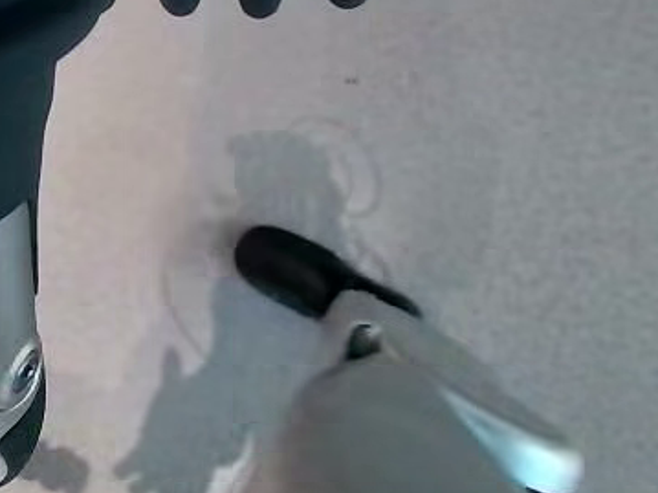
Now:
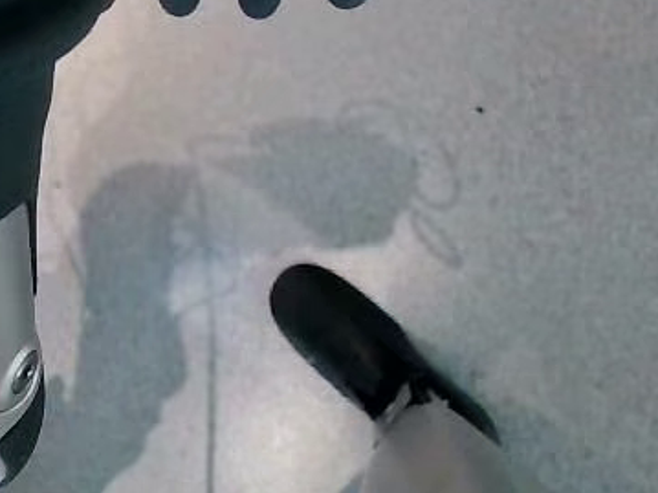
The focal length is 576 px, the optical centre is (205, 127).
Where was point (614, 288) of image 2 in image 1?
[470, 189]
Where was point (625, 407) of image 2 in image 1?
[495, 272]
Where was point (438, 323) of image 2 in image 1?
[355, 246]
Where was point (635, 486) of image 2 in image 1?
[513, 327]
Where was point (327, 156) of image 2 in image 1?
[247, 139]
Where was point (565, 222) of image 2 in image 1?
[427, 150]
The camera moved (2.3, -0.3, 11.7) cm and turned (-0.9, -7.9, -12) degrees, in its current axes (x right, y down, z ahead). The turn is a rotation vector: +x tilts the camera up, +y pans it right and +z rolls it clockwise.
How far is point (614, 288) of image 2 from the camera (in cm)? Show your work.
In image 1: (470, 189)
Lens distortion: small
Without the rotation = (470, 189) rotated by (0.9, 7.9, 12) degrees = (552, 251)
Shift in x = 552 - 614 = -62 px
Pixels from centre = 552 - 205 = 347 px
Depth = (focal length * move right - pixels from centre * move ahead) / shift = (576 * 2.3 - 347 * 11.7) / (-62) = (1324.8 - 4059.9) / (-62) = -2735.1 / (-62) = 44.1 cm
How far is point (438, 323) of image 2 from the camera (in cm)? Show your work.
In image 1: (355, 246)
Lens distortion: small
Without the rotation = (355, 246) rotated by (0.9, 7.9, 12) degrees = (413, 280)
Shift in y = 280 - 323 = -43 px
Pixels from centre = 280 - 127 = 153 px
Depth = (focal length * move down - pixels from centre * move ahead) / shift = (576 * (-0.3) - 153 * 11.7) / (-43) = (-172.8 - 1790.1) / (-43) = -1962.9 / (-43) = 45.6 cm
